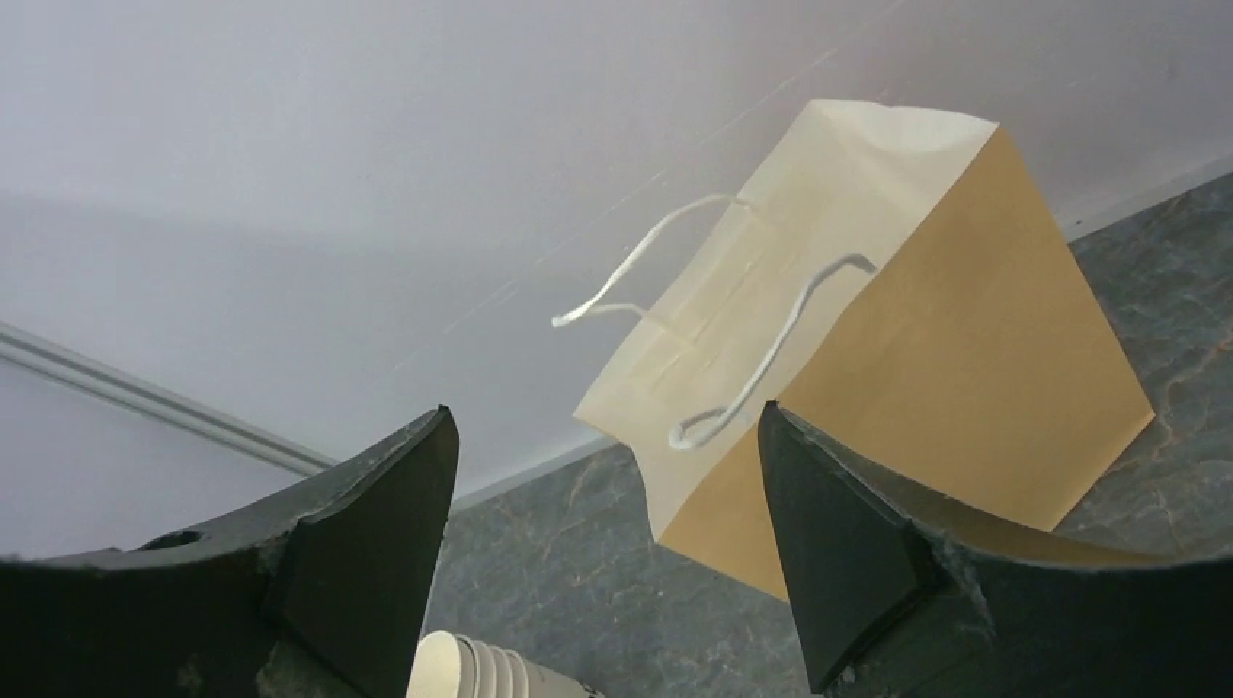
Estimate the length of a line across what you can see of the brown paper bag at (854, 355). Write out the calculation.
True size ~ 21.4 cm
Edge pixels: (640, 470), (1065, 243)
Size in pixels = sqrt((1065 - 640)**2 + (470 - 243)**2) = 482 px
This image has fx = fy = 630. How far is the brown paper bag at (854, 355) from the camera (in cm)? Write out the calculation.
Distance = focal length * true size / size in pixels = 630 * 21.4 / 482 = 28.0 cm
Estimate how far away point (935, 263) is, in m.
0.25
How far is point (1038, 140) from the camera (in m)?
0.45
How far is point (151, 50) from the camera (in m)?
0.44
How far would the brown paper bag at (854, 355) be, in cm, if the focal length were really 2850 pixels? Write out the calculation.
Distance = focal length * true size / size in pixels = 2850 * 21.4 / 482 = 126.5 cm
